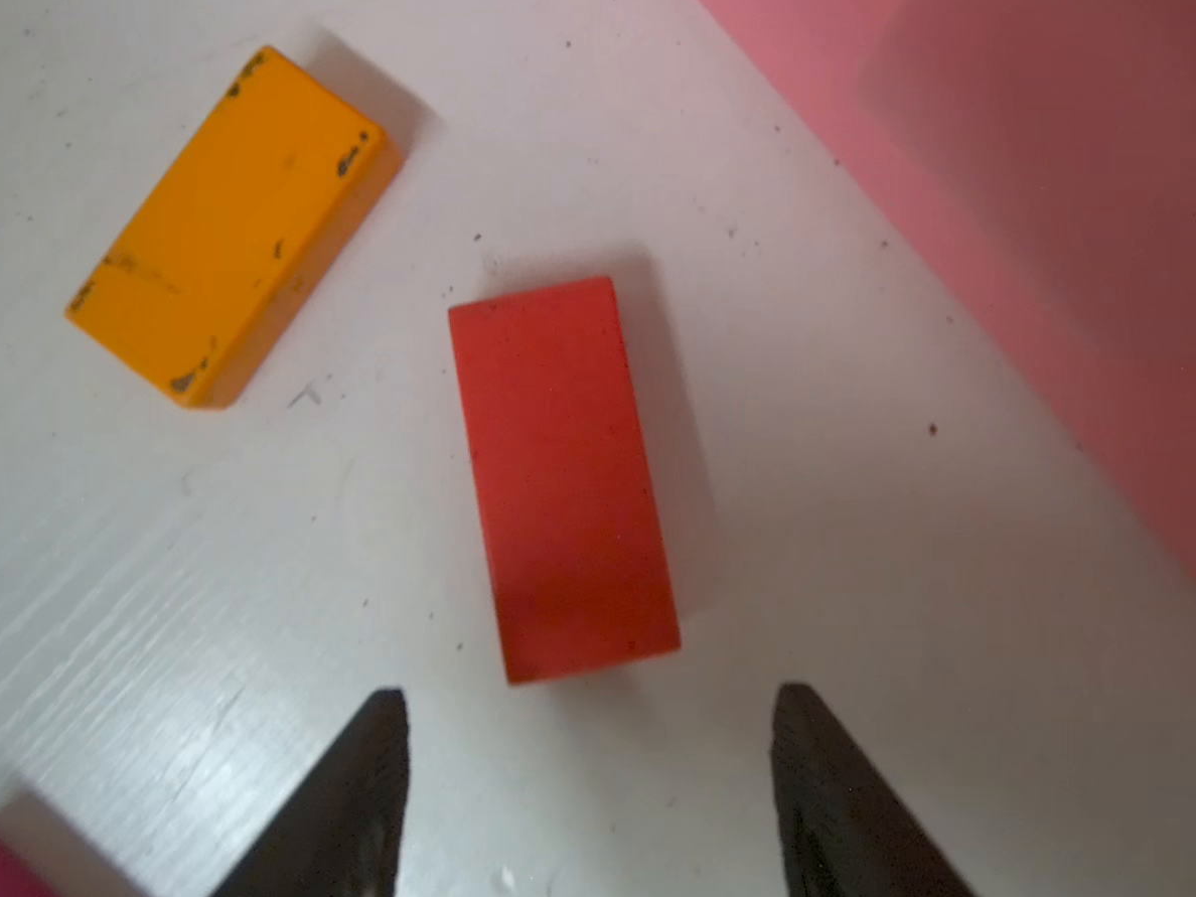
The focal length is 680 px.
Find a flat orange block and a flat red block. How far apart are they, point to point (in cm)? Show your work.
Flat orange block: at (234, 226), depth ≈ 12.2 cm
Flat red block: at (563, 478), depth ≈ 11.5 cm
Offset across the image ≈ 7.2 cm
Depth offset = 12.2 - 11.5 = 0.7 cm
Straight-line distance = √(offset across the image² + depth offset²) = √(7.2² + 0.7²) = 7.2 cm
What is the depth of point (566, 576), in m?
0.11
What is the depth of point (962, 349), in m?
0.14
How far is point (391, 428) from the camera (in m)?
0.13
